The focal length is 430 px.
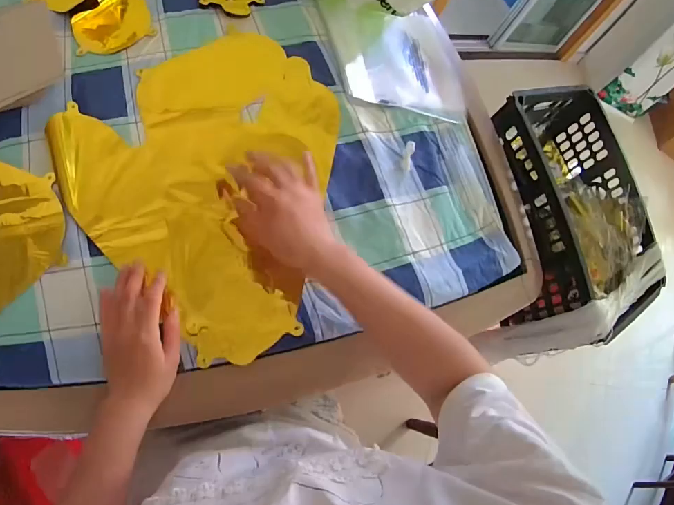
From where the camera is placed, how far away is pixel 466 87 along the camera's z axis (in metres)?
0.679

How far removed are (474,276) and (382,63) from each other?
34.4 cm

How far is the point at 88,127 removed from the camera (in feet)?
1.439

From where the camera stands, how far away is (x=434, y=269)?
54.5 centimetres

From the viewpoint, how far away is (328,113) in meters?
0.557

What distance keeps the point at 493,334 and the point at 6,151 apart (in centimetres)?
92.9

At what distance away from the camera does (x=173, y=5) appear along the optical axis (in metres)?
0.523

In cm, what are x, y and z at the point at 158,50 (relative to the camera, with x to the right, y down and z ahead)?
(-23.8, -27.9, 49.8)

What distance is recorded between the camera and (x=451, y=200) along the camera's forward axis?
1.973 feet

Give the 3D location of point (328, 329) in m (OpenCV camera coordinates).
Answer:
(-0.007, 0.088, 0.485)

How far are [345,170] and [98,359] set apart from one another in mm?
378

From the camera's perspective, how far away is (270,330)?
1.505 ft

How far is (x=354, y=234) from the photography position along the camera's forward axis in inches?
20.83

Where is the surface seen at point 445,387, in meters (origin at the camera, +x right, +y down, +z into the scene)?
(0.119, 0.141, 0.421)

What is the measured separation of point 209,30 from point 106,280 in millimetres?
383

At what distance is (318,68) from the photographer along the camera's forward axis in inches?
22.50

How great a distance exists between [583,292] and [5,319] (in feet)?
2.683

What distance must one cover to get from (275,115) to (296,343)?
0.289 metres
